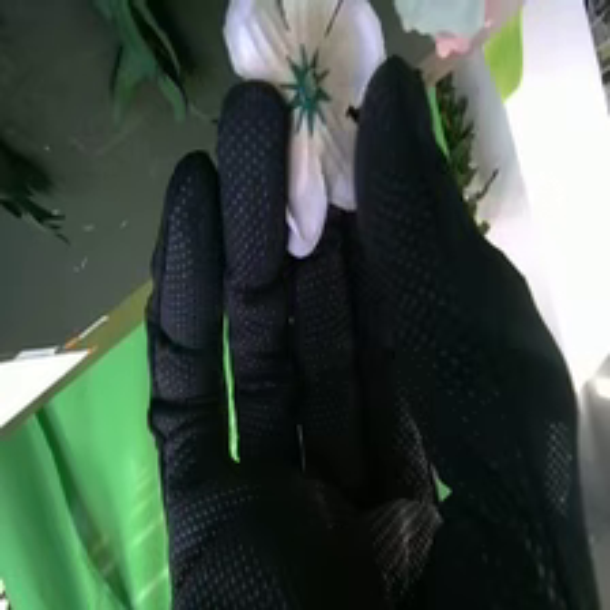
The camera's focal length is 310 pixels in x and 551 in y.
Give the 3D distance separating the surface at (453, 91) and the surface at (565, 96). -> 0.91 m.
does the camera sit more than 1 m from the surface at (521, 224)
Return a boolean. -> True
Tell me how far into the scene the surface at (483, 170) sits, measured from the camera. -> 2.79 m.
